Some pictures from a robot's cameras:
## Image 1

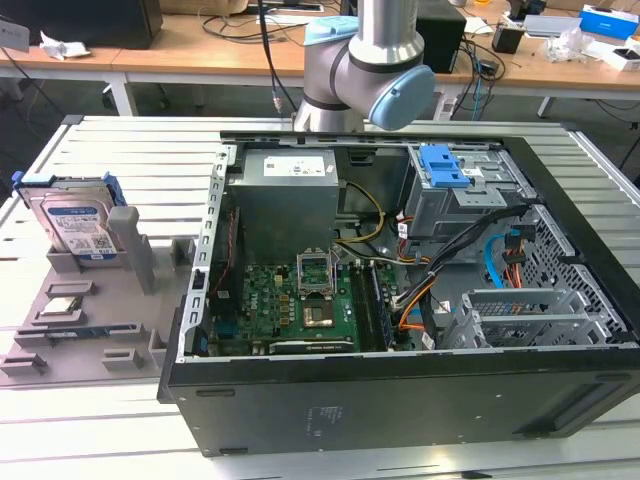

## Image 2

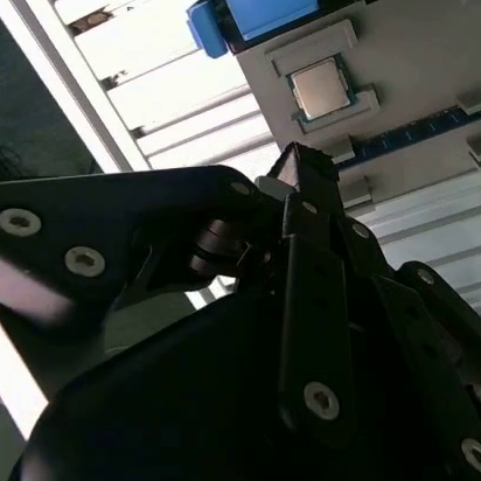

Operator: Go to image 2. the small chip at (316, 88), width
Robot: 35 millimetres
